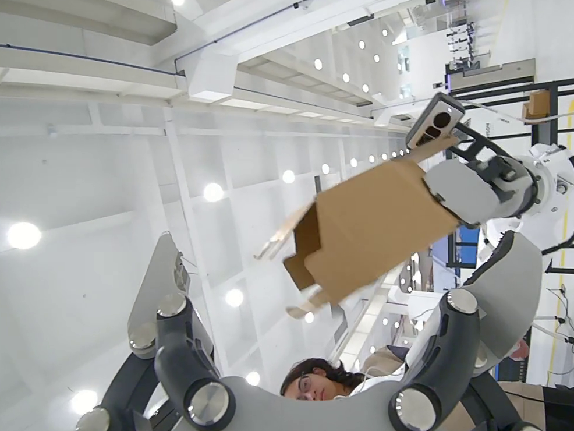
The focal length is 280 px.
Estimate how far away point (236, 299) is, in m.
3.833
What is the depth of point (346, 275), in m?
0.201
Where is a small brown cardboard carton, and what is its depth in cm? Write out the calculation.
Position in the image: (363, 225)
Endpoints: (346, 180), (396, 265)
Span in the image = sqrt((396 - 346)^2 + (265 - 180)^2) = 99 px
Actual span: about 7.5 cm
Depth = focal length * actual span / span in the image = 280 * 7.5 / 99 = 21.2 cm
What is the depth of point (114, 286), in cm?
262.5
